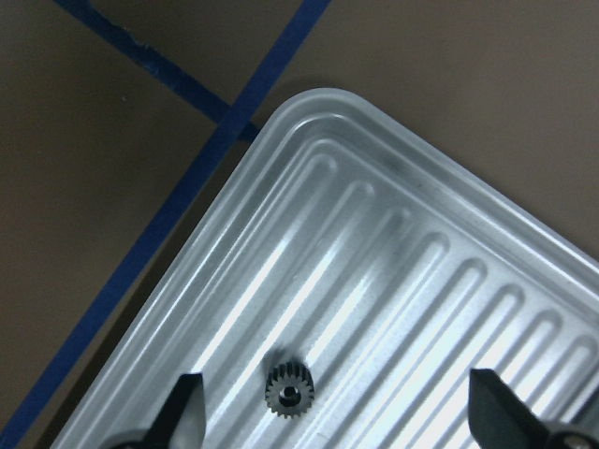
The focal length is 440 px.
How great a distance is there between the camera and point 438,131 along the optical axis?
18.6cm

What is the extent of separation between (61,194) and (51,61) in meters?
0.059

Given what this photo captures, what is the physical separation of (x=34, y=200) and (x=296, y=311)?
129 mm

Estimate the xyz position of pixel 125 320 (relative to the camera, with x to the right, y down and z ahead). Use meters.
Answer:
(-0.080, 0.044, 0.200)

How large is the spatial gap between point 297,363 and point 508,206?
0.114 metres

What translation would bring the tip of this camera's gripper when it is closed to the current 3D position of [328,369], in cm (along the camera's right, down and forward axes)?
(0.0, 0.7, 3.5)

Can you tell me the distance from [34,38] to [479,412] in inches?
9.10

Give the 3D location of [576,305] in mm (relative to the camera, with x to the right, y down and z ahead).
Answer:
(119, 35, 188)

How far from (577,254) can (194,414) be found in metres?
0.167

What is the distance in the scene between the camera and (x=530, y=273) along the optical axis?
188mm

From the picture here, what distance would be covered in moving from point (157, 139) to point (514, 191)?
15.7 centimetres

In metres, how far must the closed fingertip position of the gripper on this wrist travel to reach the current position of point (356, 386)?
0.040

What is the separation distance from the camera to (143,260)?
0.646 feet

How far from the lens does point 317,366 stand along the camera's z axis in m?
0.195

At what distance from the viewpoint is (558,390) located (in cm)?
19.1

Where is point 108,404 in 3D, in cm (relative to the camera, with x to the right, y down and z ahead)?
(-8.9, 8.3, 20.0)

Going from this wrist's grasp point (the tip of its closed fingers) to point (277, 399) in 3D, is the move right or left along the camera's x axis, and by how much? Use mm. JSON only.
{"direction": "left", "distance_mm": 22}

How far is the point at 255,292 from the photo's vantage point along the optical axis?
19.3 cm

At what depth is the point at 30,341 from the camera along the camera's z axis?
0.203 metres

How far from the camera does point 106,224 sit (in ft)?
0.645

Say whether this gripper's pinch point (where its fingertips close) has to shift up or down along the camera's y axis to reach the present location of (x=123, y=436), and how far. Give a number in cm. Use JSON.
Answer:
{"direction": "down", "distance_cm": 4.1}

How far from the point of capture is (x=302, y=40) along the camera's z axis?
7.33 inches
